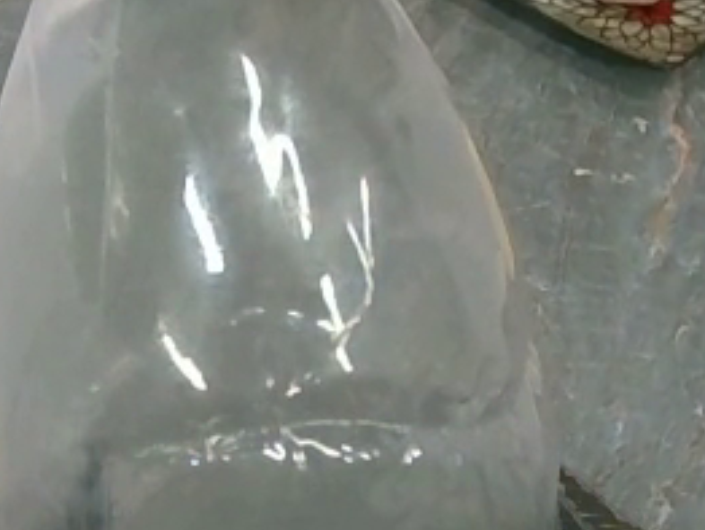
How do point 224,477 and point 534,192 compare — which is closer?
point 224,477

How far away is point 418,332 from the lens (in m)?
0.09

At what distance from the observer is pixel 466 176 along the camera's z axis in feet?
0.30

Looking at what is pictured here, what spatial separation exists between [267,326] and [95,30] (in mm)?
27

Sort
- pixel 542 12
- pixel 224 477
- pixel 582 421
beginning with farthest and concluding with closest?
1. pixel 542 12
2. pixel 582 421
3. pixel 224 477

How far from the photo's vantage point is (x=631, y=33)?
611mm

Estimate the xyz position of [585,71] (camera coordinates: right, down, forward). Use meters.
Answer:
(0.133, -0.110, 0.618)

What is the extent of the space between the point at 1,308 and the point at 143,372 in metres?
0.01

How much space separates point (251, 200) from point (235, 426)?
0.02m

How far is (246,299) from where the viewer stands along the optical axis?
0.263ft

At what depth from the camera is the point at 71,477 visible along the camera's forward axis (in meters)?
0.08

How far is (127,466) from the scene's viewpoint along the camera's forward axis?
79 millimetres

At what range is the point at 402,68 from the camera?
0.295 ft

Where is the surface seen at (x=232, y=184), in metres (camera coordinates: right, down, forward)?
(-0.009, -0.006, 0.081)

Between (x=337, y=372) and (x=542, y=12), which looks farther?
(x=542, y=12)

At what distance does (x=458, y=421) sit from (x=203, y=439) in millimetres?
21

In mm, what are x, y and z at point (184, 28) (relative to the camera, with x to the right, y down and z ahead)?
(-13, -18, 81)

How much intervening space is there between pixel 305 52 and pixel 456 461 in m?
0.03

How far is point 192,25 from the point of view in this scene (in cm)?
8.1

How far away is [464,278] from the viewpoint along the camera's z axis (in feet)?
0.29

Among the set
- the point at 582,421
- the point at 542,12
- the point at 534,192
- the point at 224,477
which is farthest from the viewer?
the point at 542,12

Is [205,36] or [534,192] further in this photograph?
[534,192]
